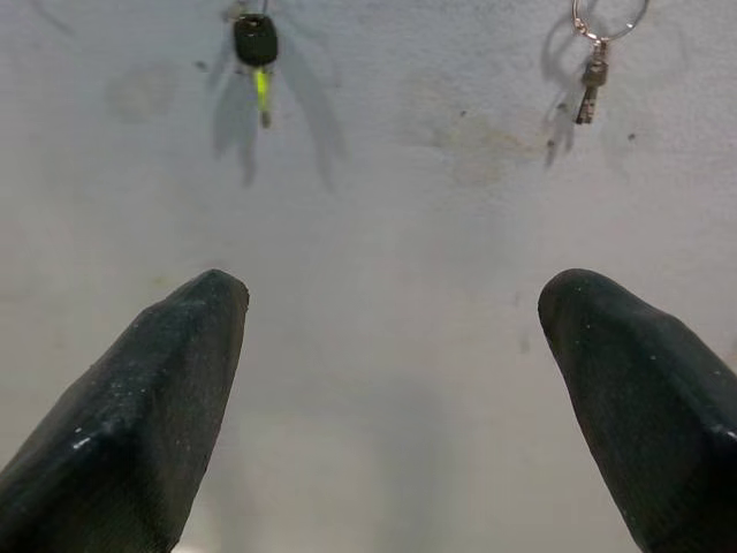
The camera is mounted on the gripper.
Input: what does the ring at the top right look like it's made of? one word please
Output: metal
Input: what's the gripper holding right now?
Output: nothing at all
Input: what depth is the spot at pixel (145, 77) at
Output: 0.370 m
Input: Quick sanity check: the spot at pixel (431, 368) more than 0.2 m out from the camera?
Output: Yes
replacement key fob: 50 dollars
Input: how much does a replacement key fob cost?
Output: a replacement key fob costs 50 dollars.
Input: what is distance of the black key at (255, 43) to the camera
Output: 0.321 m
Input: Check which of the spot at pixel (424, 123) and the spot at pixel (411, 400) is farther from the camera.
Output: The spot at pixel (411, 400)
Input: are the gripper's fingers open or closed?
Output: the fingers are open, with a wide gap between them.
